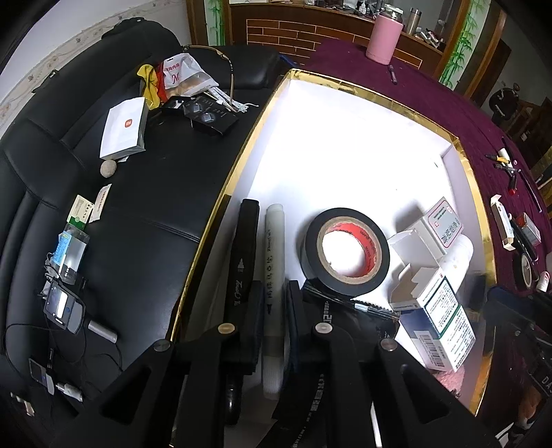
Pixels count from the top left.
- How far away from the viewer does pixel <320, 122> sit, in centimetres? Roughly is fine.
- Pixel <320, 122> sits about 20 cm away.
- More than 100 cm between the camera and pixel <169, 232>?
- No.
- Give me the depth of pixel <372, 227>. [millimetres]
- Around 138 mm.
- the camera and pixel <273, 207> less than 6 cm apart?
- No.
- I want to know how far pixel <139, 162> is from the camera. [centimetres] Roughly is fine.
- The camera is 61 cm from pixel <139, 162>.
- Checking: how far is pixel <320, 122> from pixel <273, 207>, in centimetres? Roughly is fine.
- Roughly 13 cm.
